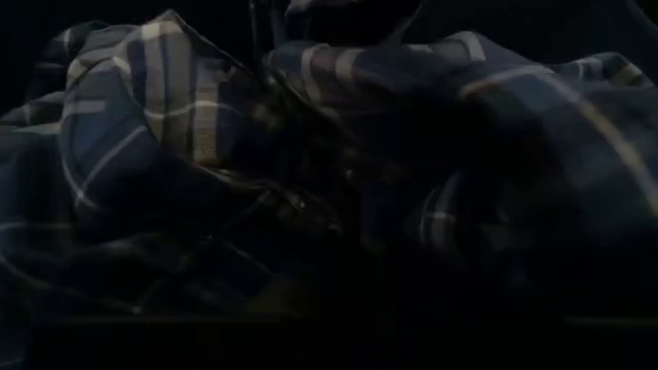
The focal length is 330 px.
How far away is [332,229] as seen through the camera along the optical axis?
0.376ft

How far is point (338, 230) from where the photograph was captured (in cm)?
11.5
